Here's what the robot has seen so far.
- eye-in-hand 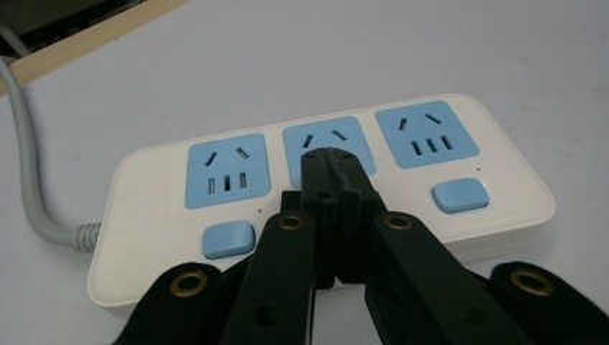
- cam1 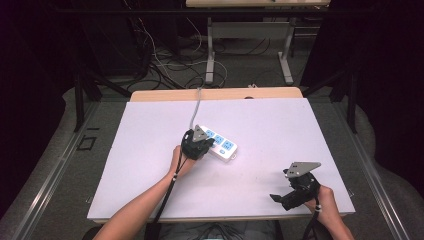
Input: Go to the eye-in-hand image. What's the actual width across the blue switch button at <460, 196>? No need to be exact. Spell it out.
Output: one centimetre
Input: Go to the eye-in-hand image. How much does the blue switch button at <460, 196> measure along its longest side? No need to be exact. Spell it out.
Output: two centimetres
